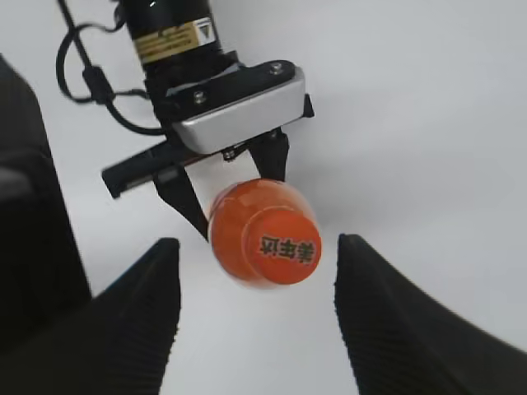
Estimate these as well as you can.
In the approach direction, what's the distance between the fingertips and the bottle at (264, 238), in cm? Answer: Something like 3.5 centimetres.
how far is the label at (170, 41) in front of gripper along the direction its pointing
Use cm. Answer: 16.6 centimetres from the fingertips.
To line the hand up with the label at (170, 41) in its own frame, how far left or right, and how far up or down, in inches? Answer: The sideways and vertical offset from the gripper's axis to the label at (170, 41) is 2.1 inches to the left and 1.9 inches up.
